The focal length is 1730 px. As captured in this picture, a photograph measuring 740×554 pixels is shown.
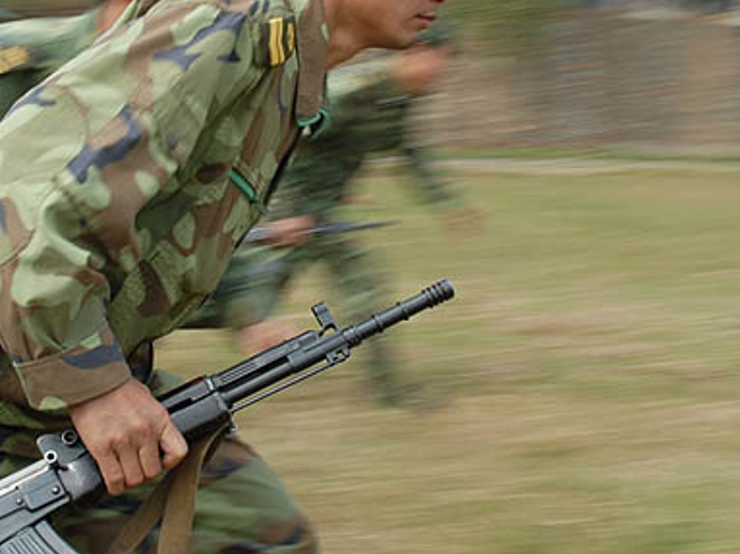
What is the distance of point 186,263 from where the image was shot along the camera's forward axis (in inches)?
111

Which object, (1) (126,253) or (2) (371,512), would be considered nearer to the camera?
(1) (126,253)

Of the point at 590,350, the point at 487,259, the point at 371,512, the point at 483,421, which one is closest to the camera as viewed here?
the point at 371,512

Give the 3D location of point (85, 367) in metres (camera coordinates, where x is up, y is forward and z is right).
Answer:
(-0.14, 2.59, -0.43)

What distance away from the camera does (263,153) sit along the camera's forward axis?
279 centimetres

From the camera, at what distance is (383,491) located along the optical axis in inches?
230

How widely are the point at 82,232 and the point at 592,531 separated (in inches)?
122

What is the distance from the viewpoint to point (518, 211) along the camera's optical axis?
1621 centimetres

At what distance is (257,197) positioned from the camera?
2.84 meters

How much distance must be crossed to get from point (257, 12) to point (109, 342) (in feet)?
1.83

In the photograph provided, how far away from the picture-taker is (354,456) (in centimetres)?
633

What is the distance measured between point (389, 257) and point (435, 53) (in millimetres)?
5972

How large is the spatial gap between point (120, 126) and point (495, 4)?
2422 cm

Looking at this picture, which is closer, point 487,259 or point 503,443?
point 503,443

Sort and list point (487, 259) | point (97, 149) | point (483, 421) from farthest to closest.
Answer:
point (487, 259)
point (483, 421)
point (97, 149)

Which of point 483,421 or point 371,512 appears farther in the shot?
point 483,421

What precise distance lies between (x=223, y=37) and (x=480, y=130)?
24.8 meters

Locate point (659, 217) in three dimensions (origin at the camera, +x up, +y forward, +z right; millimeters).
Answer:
(534, 15450, 2563)

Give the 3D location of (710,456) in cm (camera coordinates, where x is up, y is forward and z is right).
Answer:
(-64, 631, 122)

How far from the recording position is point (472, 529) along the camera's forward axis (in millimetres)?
5344

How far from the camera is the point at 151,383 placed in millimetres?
3210

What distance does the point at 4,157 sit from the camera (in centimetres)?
259

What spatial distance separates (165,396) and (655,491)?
3.14 m
